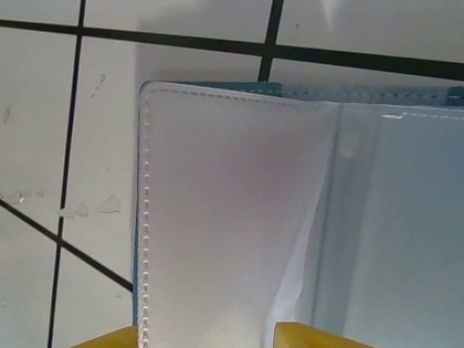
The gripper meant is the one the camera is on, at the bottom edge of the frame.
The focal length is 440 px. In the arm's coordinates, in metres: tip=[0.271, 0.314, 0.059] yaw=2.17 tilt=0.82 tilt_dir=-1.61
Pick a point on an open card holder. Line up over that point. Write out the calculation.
Open card holder: pixel (423, 249)
Where the gripper would land: (312, 299)
Error right in the picture ≈ 0.031 m
Error up in the picture ≈ 0.017 m
Picture right, in the arm's axes = (cos(yaw), sin(yaw)) = (cos(2.17), sin(2.17)) = (-0.564, 0.826)
Picture up, in the arm's axes = (-sin(yaw), cos(yaw)) = (-0.826, -0.564)
Move = error right × picture right + error up × picture up = 0.031 × (-0.564, 0.826) + 0.017 × (-0.826, -0.564) = (-0.032, 0.016) m
New position = tip + move = (0.271, 0.314) + (-0.032, 0.016) = (0.239, 0.330) m
Length of the move = √((-0.032)² + 0.016²) = 0.036 m
Lined up already (within 0.02 m)? 0.036 ≥ 0.02, so no
